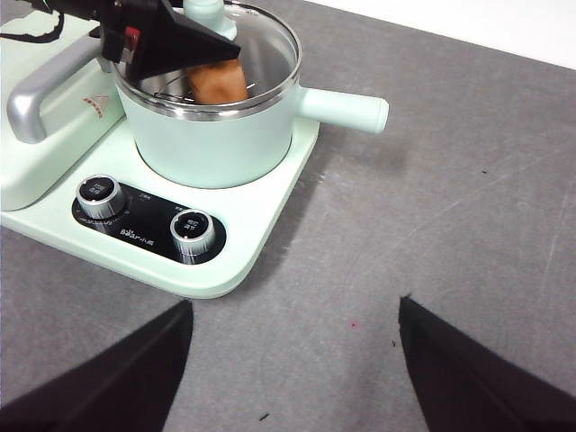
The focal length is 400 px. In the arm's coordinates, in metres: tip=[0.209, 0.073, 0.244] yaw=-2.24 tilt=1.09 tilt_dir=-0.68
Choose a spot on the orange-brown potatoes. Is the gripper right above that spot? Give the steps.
Orange-brown potatoes: pixel (219, 80)
Spot straight below the gripper: below the picture
Error right in the picture: about -0.063 m
Error up in the picture: about 0.249 m
Picture right, in the arm's axes = (cos(yaw), sin(yaw)) = (cos(-2.24), sin(-2.24)) = (-0.620, -0.784)
Picture up, in the arm's axes = (-sin(yaw), cos(yaw)) = (0.784, -0.620)
Move = error right * picture right + error up * picture up = -0.063 * (-0.620, -0.784) + 0.249 * (0.784, -0.620) = (0.234, -0.105) m
Target = tip + move = (0.209, 0.073) + (0.234, -0.105) = (0.443, -0.032) m
Length of the move = sqrt(0.234^2 + (-0.105)^2) = 0.256 m
Lined up (within 0.02 m)? 0.256 >= 0.02, so no
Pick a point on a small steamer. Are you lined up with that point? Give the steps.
Small steamer: pixel (211, 136)
Spot straight below the gripper: below the picture
Error right in the picture: about -0.063 m
Error up in the picture: about 0.192 m
Picture right, in the arm's axes = (cos(yaw), sin(yaw)) = (cos(-2.24), sin(-2.24)) = (-0.620, -0.784)
Picture up, in the arm's axes = (-sin(yaw), cos(yaw)) = (0.784, -0.620)
Move = error right * picture right + error up * picture up = -0.063 * (-0.620, -0.784) + 0.192 * (0.784, -0.620) = (0.190, -0.070) m
Target = tip + move = (0.209, 0.073) + (0.190, -0.070) = (0.399, 0.003) m
Length of the move = sqrt(0.190^2 + (-0.070)^2) = 0.202 m
Lined up (within 0.02 m)? 0.202 >= 0.02, so no
